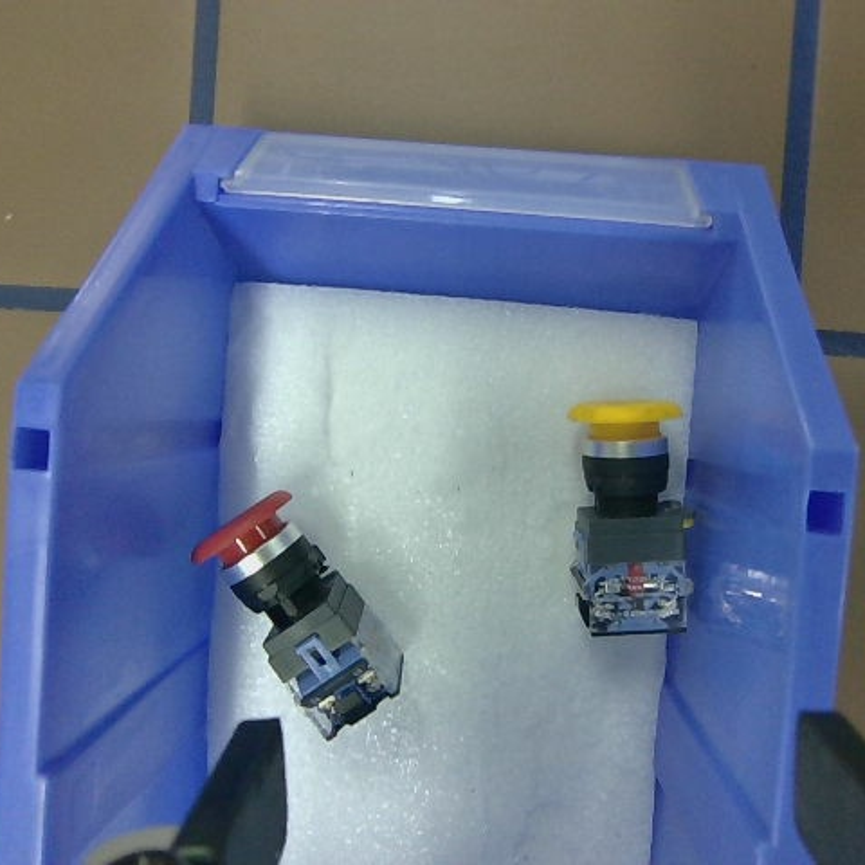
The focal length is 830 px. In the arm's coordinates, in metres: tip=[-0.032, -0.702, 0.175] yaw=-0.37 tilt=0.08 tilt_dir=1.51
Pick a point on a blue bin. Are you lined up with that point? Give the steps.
Blue bin: pixel (597, 233)
Spot straight below the gripper: (512, 581)
Offset right in the picture ≈ 0.026 m
Offset up in the picture ≈ 0.117 m
Picture right, in the arm's axes = (cos(yaw), sin(yaw)) = (cos(-0.37), sin(-0.37)) = (0.932, -0.362)
Picture up, in the arm's axes = (-sin(yaw), cos(yaw)) = (0.362, 0.932)
Move = offset right · picture right + offset up · picture up = 0.026 · (0.932, -0.362) + 0.117 · (0.362, 0.932) = (0.067, 0.100) m
New position = tip + move = (-0.032, -0.702) + (0.067, 0.100) = (0.035, -0.602) m
Distance to move = √(0.067² + 0.100²) = 0.120 m
Lined up (within 0.02 m)? 0.120 ≥ 0.02, so no
